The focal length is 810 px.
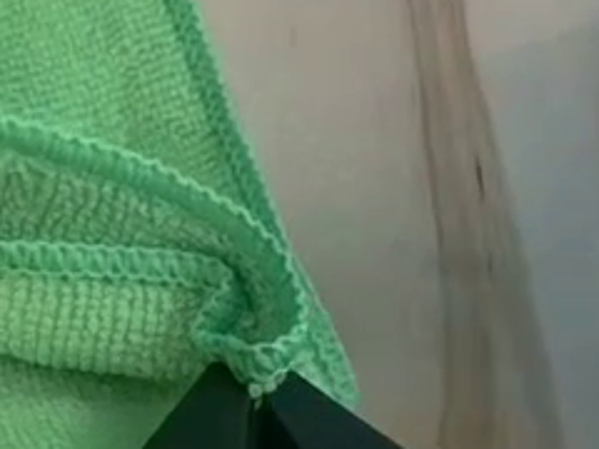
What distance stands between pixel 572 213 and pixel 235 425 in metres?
0.098

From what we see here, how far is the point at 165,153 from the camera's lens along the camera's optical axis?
0.138 meters

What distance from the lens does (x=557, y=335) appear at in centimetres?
15.4

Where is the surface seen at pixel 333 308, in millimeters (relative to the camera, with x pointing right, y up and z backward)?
(6, -15, -147)

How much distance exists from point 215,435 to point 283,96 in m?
0.086

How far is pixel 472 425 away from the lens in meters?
0.148

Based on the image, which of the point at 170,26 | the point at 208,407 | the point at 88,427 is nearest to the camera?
the point at 208,407

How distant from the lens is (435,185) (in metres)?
0.156

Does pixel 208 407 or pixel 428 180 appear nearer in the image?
pixel 208 407

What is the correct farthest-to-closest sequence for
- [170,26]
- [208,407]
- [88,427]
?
[170,26], [88,427], [208,407]

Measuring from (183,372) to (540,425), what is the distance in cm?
6.8

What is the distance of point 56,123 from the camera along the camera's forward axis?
5.33 inches

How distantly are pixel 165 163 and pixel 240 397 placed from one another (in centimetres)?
5.7

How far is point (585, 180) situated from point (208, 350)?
8.5cm

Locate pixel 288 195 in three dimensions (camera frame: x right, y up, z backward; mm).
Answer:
(-3, 5, -150)

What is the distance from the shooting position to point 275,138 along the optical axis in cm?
15.2

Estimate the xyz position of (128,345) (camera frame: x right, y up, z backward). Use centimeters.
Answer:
(-2.6, -1.8, -11.9)

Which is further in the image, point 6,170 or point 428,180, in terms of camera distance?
point 428,180

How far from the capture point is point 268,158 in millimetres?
151

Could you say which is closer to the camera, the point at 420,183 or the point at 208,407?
the point at 208,407

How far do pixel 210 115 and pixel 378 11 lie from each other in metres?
0.042

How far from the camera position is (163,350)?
120 mm

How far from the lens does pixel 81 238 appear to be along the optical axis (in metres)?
0.124
